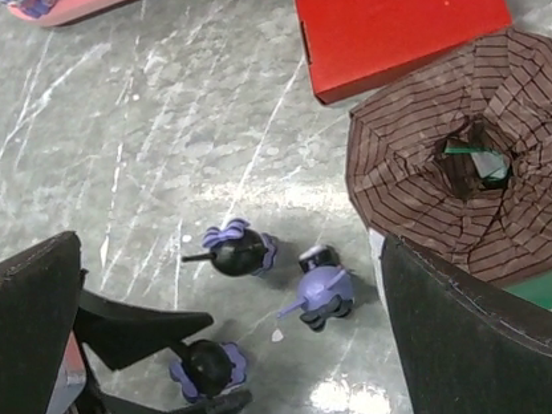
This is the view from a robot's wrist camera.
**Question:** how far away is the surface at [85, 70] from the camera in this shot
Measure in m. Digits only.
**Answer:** 0.495

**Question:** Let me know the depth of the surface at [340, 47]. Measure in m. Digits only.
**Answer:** 0.352

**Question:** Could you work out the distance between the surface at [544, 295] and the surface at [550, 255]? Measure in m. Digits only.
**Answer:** 0.049

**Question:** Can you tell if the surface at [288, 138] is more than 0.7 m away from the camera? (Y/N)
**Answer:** N

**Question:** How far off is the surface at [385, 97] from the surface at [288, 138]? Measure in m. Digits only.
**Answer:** 0.149

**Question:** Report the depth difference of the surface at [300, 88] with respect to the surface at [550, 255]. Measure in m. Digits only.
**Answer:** 0.191

